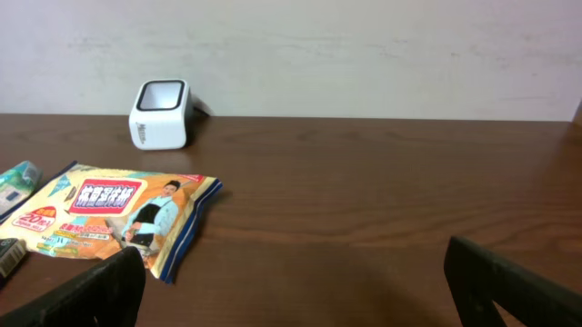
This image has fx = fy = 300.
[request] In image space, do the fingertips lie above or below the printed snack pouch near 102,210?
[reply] below
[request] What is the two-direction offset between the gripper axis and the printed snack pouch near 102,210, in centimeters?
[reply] left by 19.7; down by 10.3
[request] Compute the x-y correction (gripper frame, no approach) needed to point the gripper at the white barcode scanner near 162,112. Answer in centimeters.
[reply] left by 20.4; down by 5.1
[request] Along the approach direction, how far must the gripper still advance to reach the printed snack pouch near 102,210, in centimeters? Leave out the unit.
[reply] 18.7
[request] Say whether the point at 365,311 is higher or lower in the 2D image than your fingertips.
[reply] lower
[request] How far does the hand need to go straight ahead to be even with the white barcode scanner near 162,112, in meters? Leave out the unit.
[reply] 0.388
